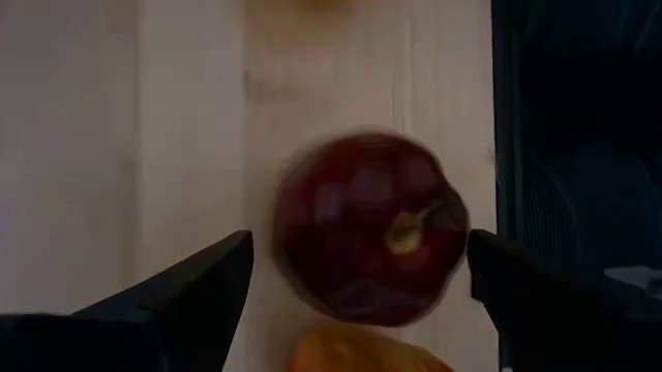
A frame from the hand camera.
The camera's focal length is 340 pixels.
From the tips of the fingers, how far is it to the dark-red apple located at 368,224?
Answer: 0.8 cm
